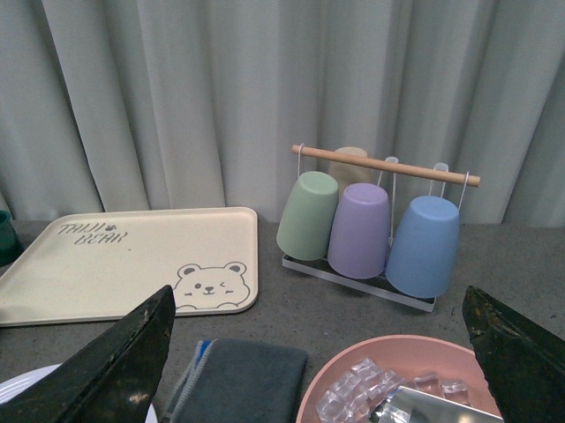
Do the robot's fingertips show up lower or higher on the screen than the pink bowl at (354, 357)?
Higher
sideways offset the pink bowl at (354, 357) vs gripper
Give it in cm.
Right by 5.5 cm
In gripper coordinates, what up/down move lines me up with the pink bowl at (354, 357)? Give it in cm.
Down by 19.2 cm
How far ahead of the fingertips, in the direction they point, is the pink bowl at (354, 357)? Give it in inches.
About 5.1 in
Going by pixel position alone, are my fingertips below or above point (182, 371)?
Above
